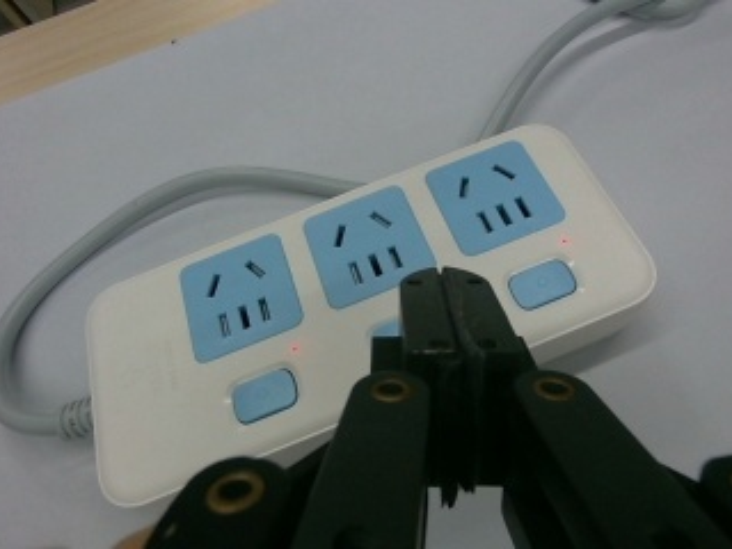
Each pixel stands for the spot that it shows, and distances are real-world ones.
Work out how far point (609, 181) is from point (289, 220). Roughly 0.120 m
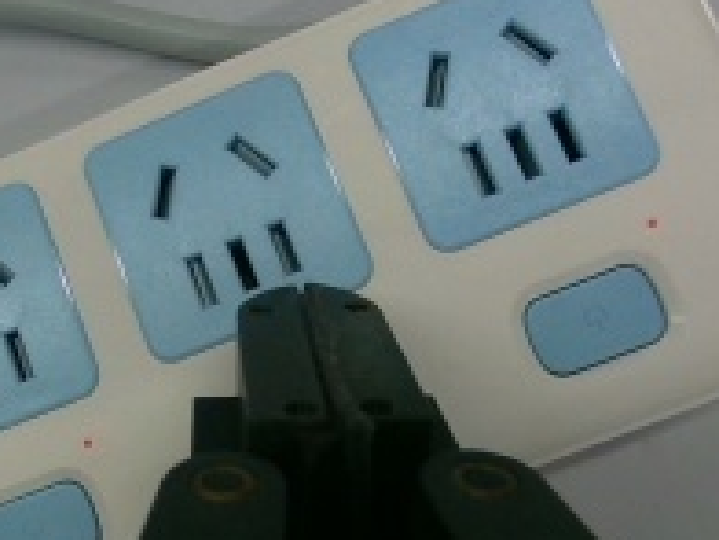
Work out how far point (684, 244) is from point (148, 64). Roughly 0.096 m
